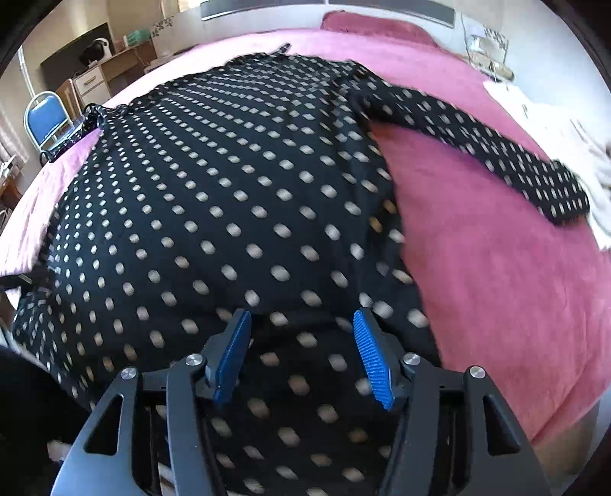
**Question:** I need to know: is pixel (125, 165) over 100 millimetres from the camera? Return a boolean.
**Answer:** True

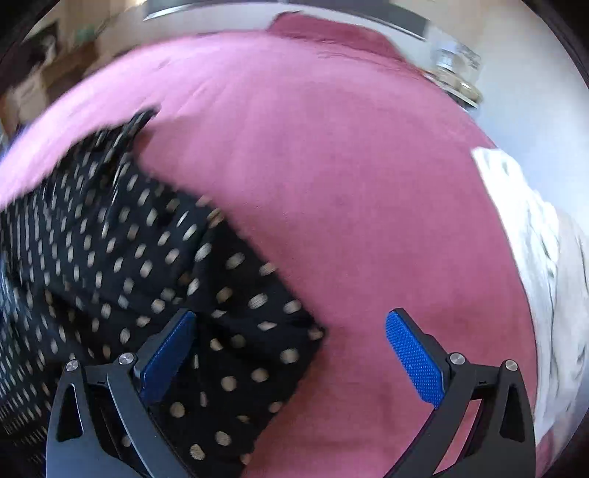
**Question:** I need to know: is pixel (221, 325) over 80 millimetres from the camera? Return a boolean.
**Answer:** True

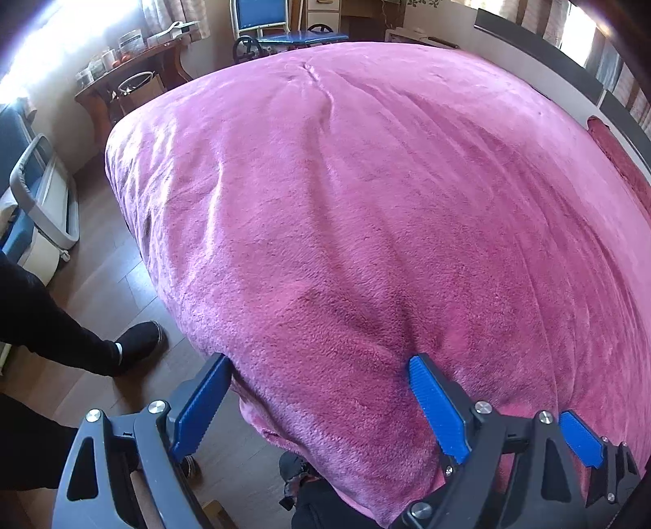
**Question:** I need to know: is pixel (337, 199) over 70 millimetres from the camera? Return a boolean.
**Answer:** True

